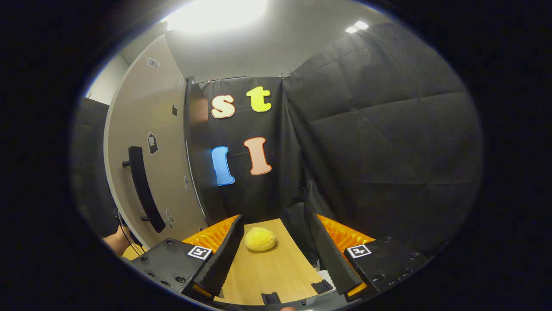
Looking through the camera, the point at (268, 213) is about 38.6 inches away.
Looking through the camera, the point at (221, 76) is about 39.3 inches away.
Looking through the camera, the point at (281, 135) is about 40.6 inches away.
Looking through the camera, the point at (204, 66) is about 38.1 inches away.
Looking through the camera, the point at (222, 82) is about 38.3 inches away.
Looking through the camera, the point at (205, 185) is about 19.1 inches away.
